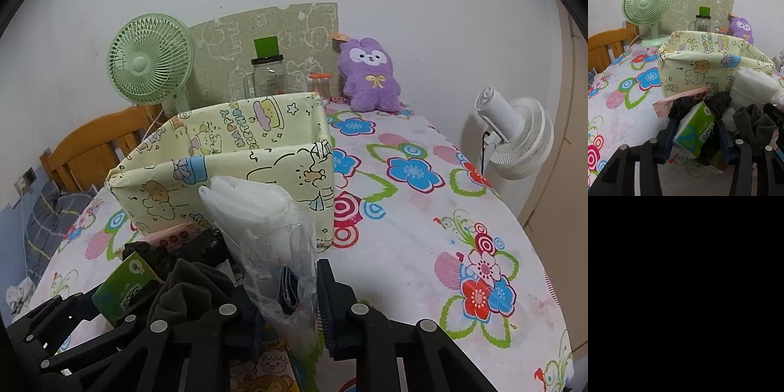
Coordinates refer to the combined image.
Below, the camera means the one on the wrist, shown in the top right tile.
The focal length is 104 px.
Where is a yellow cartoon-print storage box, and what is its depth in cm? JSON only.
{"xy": [706, 64], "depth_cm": 13.4}
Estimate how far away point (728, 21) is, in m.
0.498
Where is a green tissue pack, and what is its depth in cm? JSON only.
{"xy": [694, 134], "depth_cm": 9.1}
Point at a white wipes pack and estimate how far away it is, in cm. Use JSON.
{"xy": [753, 84], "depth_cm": 11.8}
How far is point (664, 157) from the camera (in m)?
0.064
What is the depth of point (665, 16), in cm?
46.2
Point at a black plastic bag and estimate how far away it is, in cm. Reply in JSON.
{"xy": [718, 99], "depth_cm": 14.9}
